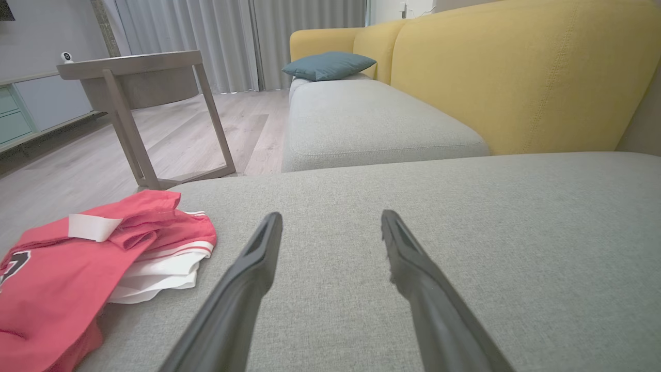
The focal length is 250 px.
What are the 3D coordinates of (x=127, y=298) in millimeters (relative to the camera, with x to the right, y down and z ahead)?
(-187, 94, 224)

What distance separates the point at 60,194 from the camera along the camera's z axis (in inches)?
47.13

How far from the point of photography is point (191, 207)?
0.376 metres

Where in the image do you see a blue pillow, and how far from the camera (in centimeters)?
(328,65), 159.0 centimeters

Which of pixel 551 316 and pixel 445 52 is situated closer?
pixel 551 316

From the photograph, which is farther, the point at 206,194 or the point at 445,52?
the point at 445,52

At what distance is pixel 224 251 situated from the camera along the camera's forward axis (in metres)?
0.283

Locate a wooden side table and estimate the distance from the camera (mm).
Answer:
(129, 77), 760 mm

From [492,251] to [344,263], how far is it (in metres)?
0.154

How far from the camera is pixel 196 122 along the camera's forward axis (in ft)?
7.209

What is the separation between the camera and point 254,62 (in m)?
3.341

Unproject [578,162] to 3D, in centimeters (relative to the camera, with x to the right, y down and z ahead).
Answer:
(45.3, -6.3, 44.2)

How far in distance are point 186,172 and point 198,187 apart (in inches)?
41.57

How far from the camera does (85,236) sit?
0.833 feet

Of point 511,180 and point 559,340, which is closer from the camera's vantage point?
point 559,340

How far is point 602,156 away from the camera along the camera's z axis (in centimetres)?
47.5

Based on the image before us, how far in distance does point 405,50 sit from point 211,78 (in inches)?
118.22

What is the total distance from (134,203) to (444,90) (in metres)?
1.018

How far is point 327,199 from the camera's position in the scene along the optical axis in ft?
1.184
